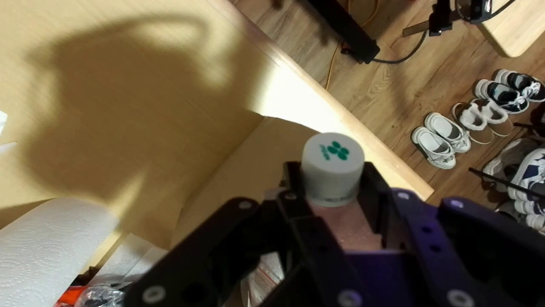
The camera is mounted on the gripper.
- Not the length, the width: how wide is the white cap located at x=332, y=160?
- About 2.8cm.
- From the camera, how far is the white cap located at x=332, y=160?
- Roughly 14.5cm from the viewpoint.
